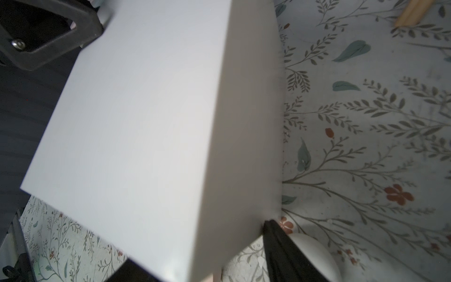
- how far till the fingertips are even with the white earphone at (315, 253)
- 1.2 centimetres forward.
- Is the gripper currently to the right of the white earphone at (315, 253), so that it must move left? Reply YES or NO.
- NO
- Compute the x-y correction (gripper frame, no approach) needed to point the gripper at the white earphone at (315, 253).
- 7.6 centimetres right, 4.5 centimetres down.
